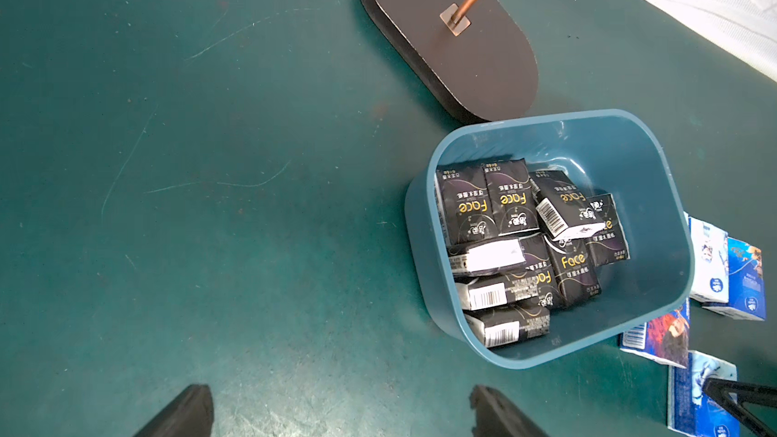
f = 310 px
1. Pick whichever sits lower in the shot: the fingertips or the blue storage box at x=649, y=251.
the fingertips
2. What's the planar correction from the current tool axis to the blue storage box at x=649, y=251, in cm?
right by 28.3, down by 5.5
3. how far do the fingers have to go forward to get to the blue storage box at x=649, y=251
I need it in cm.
18.3
